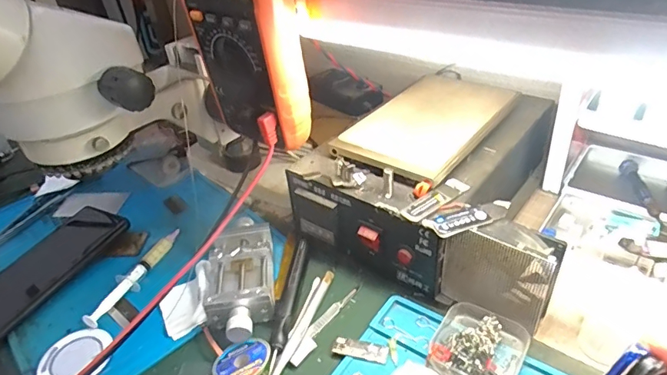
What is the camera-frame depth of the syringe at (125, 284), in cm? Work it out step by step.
Edge pixels: (179, 232), (85, 326)
True size across the view ≈ 13.1 cm
Size in the image = √((179 − 85)² + (326 − 232)²) = 133 px
Focal length ≈ 460 px
Depth = focal length × true size ÷ size in the image = 460 × 13.1 ÷ 133 = 45.3 cm
